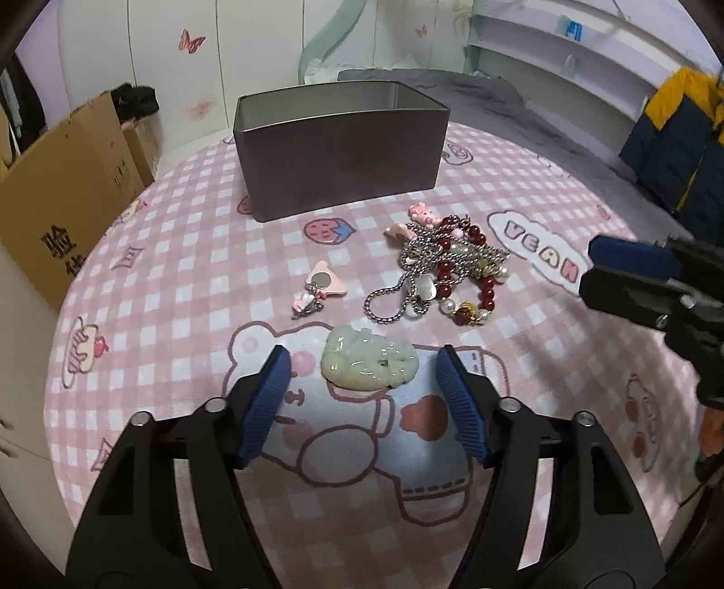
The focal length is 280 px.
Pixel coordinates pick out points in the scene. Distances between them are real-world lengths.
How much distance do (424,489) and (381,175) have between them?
183mm

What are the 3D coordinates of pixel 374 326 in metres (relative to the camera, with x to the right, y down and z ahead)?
(0.005, 0.023, 0.133)

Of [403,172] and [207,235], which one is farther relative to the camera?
[403,172]

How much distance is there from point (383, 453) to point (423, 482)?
0.02 metres

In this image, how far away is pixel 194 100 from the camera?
883 mm

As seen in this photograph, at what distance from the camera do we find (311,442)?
9.8cm

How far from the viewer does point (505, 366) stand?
0.395 ft

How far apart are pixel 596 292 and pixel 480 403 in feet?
0.20

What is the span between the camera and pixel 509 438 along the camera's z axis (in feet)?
0.20

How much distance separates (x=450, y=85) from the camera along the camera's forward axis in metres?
1.06

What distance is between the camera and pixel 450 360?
0.339 feet

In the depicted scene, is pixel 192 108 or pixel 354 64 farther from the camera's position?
pixel 354 64

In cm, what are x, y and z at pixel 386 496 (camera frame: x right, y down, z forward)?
(0.9, 8.4, 8.5)

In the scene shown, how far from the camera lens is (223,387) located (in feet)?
0.36

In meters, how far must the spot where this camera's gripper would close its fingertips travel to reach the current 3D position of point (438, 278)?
0.06

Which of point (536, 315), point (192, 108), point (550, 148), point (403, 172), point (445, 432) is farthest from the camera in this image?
point (192, 108)

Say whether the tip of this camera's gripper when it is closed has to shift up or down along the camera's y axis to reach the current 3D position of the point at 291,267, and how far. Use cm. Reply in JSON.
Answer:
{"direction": "up", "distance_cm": 4.1}

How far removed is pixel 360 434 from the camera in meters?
0.10

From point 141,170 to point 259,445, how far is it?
1099 millimetres

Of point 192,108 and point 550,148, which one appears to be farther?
point 192,108

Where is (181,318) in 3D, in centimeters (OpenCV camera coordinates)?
(-10.0, 2.1, 12.9)

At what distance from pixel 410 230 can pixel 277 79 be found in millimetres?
1330

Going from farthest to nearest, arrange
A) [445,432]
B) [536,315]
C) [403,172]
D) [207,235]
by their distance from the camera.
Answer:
[403,172] → [207,235] → [536,315] → [445,432]

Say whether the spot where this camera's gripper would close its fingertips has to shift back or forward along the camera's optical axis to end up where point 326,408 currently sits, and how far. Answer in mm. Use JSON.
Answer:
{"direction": "back", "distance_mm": 23}

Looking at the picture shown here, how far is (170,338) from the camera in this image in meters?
0.12

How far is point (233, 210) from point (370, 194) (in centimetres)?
10.1

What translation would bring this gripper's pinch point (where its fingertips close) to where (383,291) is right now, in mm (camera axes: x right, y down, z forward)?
(10, -28, 15)
